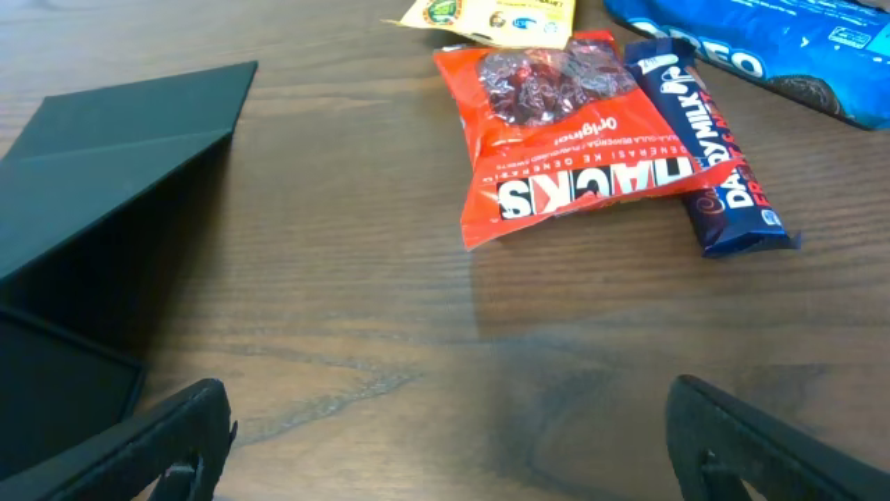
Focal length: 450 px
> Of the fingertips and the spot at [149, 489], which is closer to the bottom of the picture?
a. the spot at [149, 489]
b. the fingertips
a. the spot at [149, 489]
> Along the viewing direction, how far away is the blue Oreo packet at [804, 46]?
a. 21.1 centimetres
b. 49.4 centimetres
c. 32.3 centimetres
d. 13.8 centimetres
a. 21.1 centimetres
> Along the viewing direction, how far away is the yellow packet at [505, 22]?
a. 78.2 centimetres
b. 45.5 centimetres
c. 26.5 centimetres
c. 26.5 centimetres
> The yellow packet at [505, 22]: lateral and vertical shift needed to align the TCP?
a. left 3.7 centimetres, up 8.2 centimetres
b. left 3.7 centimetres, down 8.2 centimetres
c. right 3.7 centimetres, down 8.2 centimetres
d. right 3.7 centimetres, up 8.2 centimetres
d. right 3.7 centimetres, up 8.2 centimetres
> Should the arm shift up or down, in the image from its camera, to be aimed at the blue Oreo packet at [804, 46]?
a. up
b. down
a. up
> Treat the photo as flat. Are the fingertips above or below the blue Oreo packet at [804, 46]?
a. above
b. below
b. below
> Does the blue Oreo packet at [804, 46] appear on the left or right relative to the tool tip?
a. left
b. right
b. right
